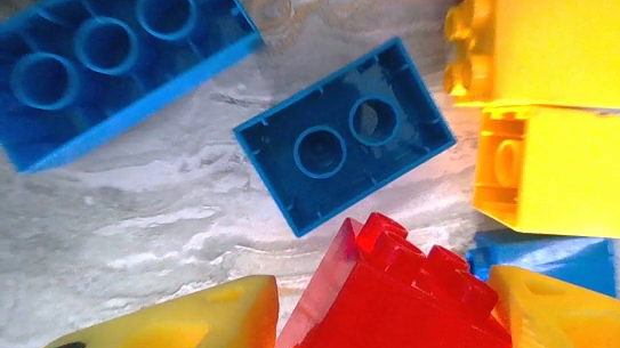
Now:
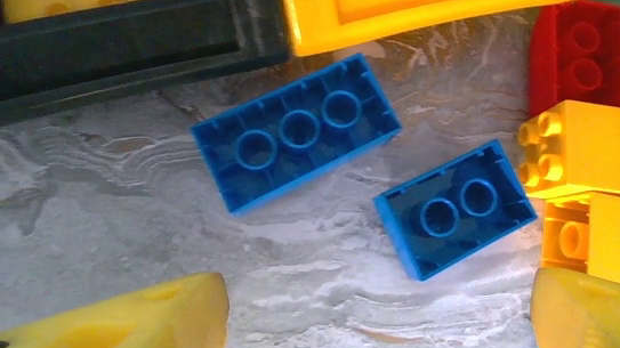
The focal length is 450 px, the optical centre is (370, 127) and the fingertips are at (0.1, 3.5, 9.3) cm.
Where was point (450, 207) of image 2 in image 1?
[336, 136]
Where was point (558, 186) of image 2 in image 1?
[486, 99]
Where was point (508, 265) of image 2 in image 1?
[432, 193]
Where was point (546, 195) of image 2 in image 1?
[480, 104]
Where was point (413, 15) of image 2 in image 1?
out of view
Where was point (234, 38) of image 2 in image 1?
out of view
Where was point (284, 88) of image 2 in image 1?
out of view
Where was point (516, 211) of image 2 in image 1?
[433, 132]
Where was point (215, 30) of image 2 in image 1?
out of view
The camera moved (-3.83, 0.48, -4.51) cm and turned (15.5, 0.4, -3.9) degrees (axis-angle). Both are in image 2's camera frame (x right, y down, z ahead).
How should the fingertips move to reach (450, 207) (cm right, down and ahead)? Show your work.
Match in image 1: (336, 136)
Lens distortion: small
Without the rotation = (336, 136) rotated by (-15.5, -0.4, 3.9) degrees = (326, 259)
Disparity in x = 326 − 450 = -124 px
Pixels from centre = 326 − 370 = -44 px
Depth = (focal length × move right − pixels from centre × move ahead) / disparity = (450 × (-3.83) − (-44) × (-4.51)) / (-124) = (-1723.5 − 198.44) / (-124) = -1921.94 / (-124) = 15.5 cm
Right of the camera = (x − centre x) × depth / focal length = (450 − 370) × 15.5 / 450 = 2.8 cm
Down from the camera = (y − centre y) × depth / focal length = (207 − 127) × 15.5 / 450 = 2.8 cm
From the fingertips = (right, down, depth) − fingertips = (2.8, 2.8, 15.5) − (0.1, 3.5, 9.3) = (2.7, -0.7, 6.2) cm
Between the fingers? no
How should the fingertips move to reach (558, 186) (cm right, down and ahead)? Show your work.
Match in image 1: (486, 99)
Lens distortion: small
Without the rotation = (486, 99) rotated by (-15.5, -0.4, 3.9) degrees = (483, 230)
Disparity in x = 483 − 558 = -75 px
Pixels from centre = 483 − 370 = 113 px
Depth = (focal length × move right − pixels from centre × move ahead) / disparity = (450 × (-3.83) − 113 × (-4.51)) / (-75) = (-1723.5 − (-509.63)) / (-75) = -1213.87 / (-75) = 16.2 cm
Right of the camera = (x − centre x) × depth / focal length = (558 − 370) × 16.2 / 450 = 6.8 cm
Down from the camera = (y − centre y) × depth / focal length = (186 − 127) × 16.2 / 450 = 2.1 cm
From the fingertips = (right, down, depth) − fingertips = (6.8, 2.1, 16.2) − (0.1, 3.5, 9.3) = (6.7, -1.4, 6.9) cm
Between the fingers? no
